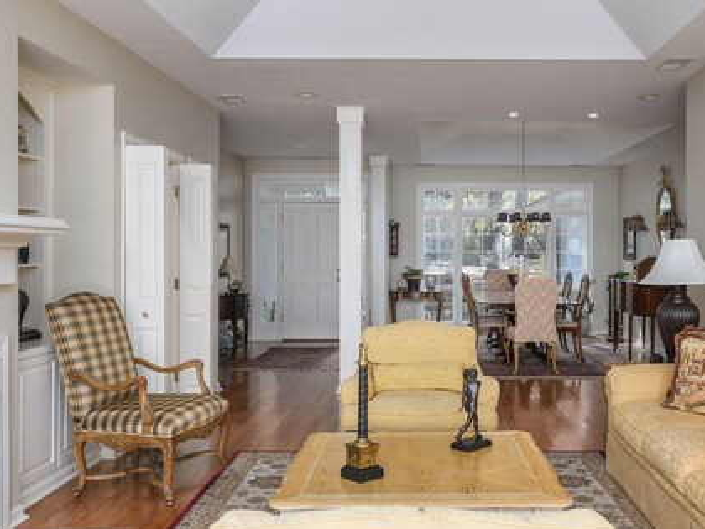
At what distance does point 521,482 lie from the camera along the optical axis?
235 centimetres

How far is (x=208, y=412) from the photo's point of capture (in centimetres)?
369

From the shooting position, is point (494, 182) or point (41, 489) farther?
point (494, 182)

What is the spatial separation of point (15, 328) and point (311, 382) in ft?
11.2

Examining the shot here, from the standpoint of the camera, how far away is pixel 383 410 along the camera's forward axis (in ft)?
11.9

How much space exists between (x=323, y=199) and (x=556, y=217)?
11.7 feet

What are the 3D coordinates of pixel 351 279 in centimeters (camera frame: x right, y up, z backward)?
(0, -13, -563)

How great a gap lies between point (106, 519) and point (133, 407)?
1.85 feet

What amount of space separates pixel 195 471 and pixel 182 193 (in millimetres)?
2047

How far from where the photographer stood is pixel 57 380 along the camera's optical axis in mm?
3763

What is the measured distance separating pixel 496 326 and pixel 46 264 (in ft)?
15.0

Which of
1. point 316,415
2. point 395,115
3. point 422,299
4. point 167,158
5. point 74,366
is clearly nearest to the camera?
point 74,366

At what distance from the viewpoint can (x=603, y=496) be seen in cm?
323

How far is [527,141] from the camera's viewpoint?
27.8 ft

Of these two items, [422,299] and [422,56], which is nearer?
[422,56]

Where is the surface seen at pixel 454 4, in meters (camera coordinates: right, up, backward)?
(0.66, 1.69, -4.05)

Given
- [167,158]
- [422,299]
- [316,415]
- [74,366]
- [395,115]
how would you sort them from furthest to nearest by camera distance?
[422,299] > [395,115] > [316,415] > [167,158] > [74,366]

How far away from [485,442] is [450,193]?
719 cm

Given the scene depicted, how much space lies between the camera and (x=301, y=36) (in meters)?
4.21

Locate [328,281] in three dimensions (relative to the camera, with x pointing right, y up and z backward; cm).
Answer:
(-33, -24, -918)

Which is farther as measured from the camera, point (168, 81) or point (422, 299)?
point (422, 299)

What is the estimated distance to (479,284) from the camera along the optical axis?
9573mm

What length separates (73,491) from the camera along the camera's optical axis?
3.64m
